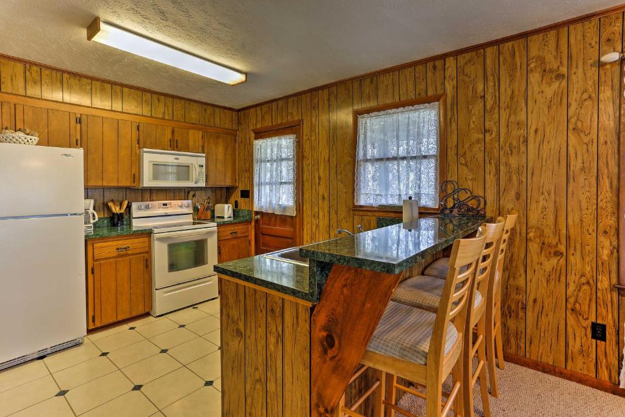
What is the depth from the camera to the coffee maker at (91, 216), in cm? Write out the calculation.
Opposite edges: (91, 198), (91, 233)
Actual size parallel to the image plane ≈ 35.2 cm
Size in pixels = 233 − 198 = 35 px
Focal length ≈ 320 px
Distance from the camera = focal length × actual size / size in pixels = 320 × 35.2 / 35 = 321.8 cm
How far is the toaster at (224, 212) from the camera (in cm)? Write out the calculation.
Opposite edges: (214, 211), (233, 211)
Actual size parallel to the image plane ≈ 25.5 cm
Size in pixels = 233 − 214 = 19 px
Distance from the camera = focal length × actual size / size in pixels = 320 × 25.5 / 19 = 429.5 cm
